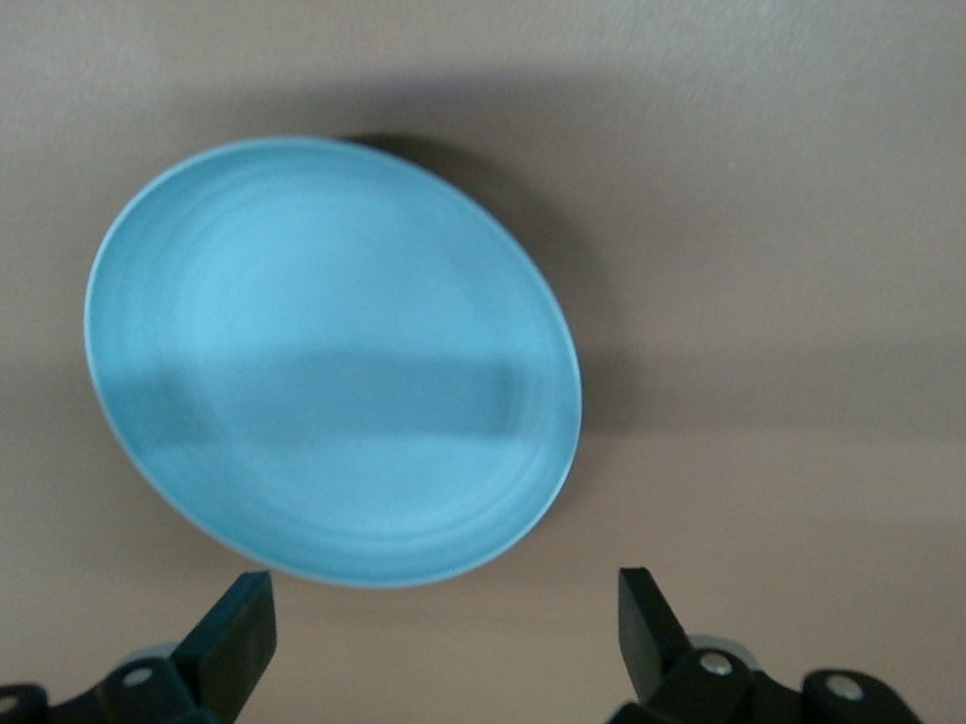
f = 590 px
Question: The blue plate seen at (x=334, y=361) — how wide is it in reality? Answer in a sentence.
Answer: I'd estimate 19.8cm.

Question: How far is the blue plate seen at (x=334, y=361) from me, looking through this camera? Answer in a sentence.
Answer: It's about 24.6cm away.

